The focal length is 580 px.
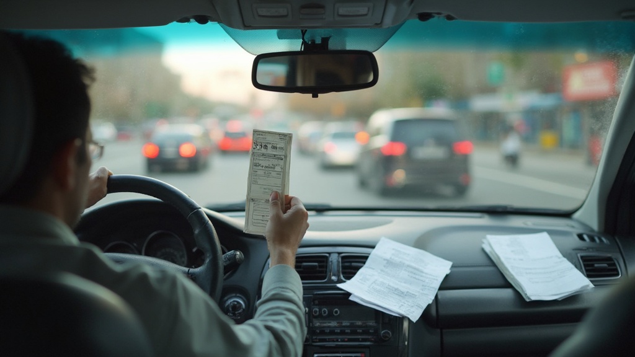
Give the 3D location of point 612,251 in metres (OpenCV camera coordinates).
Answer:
(1.90, 0.47, 3.71)

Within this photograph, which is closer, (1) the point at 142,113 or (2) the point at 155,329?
(2) the point at 155,329

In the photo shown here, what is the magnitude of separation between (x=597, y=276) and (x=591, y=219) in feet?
1.98

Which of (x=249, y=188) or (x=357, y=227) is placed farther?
(x=357, y=227)

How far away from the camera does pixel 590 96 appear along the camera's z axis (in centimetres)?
786

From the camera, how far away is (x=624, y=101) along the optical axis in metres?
3.54

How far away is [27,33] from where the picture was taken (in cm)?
150

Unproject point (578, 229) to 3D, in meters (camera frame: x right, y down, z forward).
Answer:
(1.79, 0.35, 3.96)

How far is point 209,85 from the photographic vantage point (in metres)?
6.23

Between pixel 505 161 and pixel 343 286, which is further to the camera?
pixel 505 161

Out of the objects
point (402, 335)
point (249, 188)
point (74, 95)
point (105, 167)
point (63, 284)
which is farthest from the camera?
point (402, 335)

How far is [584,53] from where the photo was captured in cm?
495

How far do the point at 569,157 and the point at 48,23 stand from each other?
1406 centimetres

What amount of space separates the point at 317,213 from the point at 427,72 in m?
1.51

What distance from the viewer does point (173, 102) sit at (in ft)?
18.5

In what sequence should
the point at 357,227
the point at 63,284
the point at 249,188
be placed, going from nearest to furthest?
the point at 63,284 < the point at 249,188 < the point at 357,227

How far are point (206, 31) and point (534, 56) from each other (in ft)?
9.03

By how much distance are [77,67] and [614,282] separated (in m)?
3.35

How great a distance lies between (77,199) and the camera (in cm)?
148

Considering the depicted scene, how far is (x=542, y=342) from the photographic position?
3.35 m

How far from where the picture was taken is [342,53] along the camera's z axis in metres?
2.96

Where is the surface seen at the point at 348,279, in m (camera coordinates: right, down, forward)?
(0.18, 0.57, 3.29)

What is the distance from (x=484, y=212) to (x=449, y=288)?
109cm
